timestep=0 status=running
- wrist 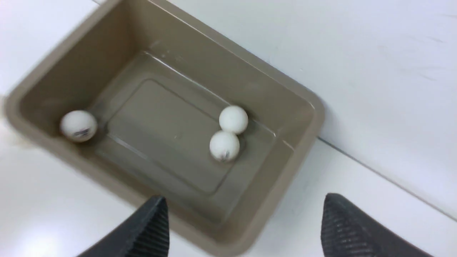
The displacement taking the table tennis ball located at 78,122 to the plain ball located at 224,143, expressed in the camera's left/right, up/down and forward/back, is 6.9 inches to the right, 1.0 inches down and 1.3 inches forward.
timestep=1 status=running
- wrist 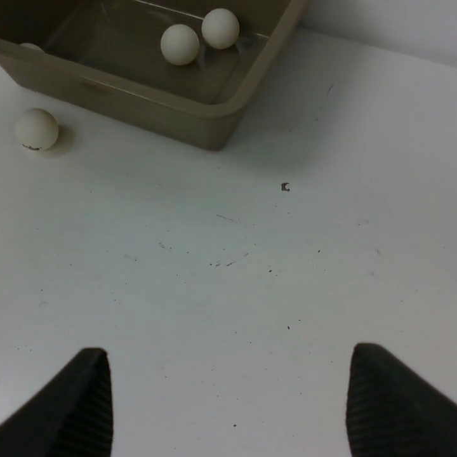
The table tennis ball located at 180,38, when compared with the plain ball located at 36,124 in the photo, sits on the right.
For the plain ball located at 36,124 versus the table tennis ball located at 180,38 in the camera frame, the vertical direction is down.
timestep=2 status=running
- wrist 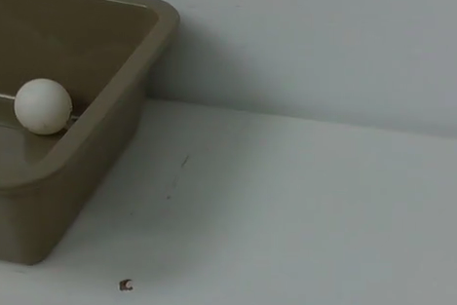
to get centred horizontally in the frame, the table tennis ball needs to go right.
